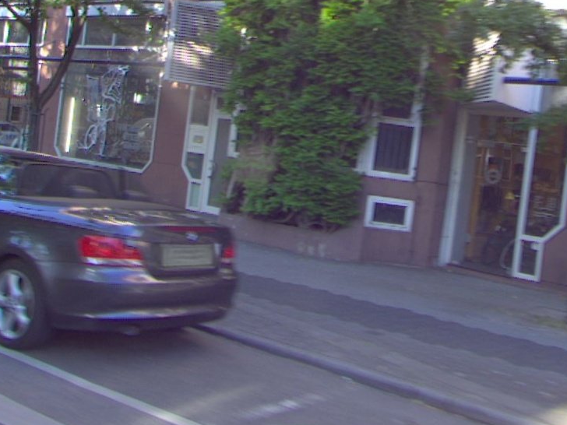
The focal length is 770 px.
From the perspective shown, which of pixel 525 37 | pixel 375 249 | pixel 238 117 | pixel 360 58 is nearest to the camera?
pixel 525 37

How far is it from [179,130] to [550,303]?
9.75 metres

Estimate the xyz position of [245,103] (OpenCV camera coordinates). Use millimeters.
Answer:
(-649, -1872, 13720)

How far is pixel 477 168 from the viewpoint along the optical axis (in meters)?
13.7

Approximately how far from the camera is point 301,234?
1300 cm

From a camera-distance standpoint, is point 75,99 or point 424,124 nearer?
point 424,124

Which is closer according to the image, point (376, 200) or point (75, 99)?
point (376, 200)

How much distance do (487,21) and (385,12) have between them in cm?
367

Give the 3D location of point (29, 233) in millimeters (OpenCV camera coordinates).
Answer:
(-1785, 140, 5621)

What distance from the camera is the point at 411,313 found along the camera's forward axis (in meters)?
8.78

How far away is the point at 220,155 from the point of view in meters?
16.9

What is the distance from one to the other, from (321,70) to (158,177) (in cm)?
696

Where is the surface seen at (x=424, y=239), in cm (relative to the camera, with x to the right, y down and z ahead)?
(237, 44, 1276)

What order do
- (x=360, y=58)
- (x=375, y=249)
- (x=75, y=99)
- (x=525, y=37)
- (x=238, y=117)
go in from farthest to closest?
(x=75, y=99), (x=238, y=117), (x=375, y=249), (x=360, y=58), (x=525, y=37)

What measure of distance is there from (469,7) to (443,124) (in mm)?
4469

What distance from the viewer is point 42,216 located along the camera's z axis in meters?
5.58

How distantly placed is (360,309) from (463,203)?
560cm

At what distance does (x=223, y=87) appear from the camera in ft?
52.5

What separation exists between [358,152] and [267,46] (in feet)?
7.96

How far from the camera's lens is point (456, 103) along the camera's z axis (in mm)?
12829

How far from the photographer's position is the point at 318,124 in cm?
1254

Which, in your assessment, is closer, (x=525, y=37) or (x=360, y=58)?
(x=525, y=37)

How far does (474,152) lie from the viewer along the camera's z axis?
1353 cm
